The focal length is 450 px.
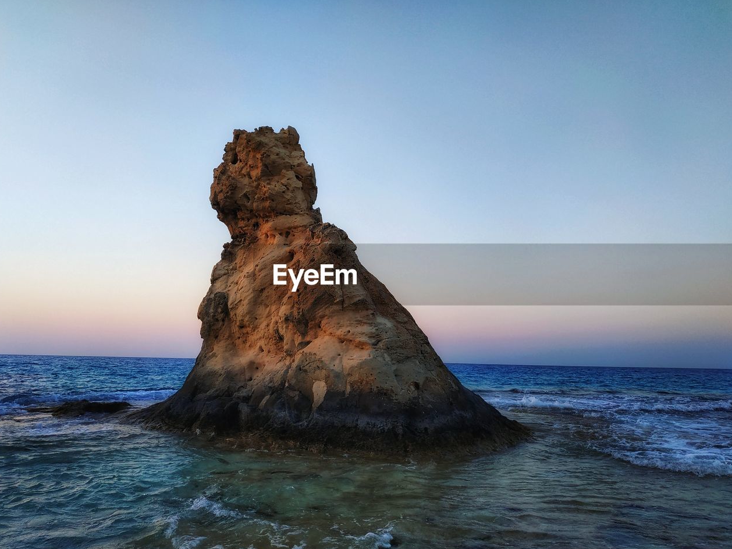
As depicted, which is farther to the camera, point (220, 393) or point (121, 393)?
point (121, 393)

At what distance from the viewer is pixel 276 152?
15.2m

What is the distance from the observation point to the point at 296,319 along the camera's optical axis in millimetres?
12878

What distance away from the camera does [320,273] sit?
41.8 feet

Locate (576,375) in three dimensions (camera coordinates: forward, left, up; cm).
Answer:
(7086, -3337, -1595)

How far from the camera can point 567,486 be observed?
8.35 m

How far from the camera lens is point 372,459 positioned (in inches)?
386

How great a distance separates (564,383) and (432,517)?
45.9 meters

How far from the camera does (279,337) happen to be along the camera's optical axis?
1341 centimetres

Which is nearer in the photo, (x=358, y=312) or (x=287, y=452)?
(x=287, y=452)

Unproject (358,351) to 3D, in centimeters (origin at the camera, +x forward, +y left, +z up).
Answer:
(1166, 21, -202)

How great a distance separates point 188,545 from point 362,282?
8.60 metres

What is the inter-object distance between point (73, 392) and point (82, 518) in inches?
929

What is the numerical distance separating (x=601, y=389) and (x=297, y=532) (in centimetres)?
3983

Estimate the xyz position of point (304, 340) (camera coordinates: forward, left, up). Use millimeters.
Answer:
(12746, 1757, -1894)

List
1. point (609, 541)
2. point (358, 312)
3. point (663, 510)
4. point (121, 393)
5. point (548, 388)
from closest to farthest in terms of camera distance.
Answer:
point (609, 541) < point (663, 510) < point (358, 312) < point (121, 393) < point (548, 388)

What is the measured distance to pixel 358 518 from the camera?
6420mm

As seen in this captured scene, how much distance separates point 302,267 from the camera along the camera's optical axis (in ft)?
43.1

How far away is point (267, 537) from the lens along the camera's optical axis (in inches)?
226

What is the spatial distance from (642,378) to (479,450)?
6791cm

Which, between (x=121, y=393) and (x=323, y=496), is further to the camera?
(x=121, y=393)

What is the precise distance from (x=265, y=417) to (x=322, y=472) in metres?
3.52

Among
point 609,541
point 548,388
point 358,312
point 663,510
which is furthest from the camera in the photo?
point 548,388
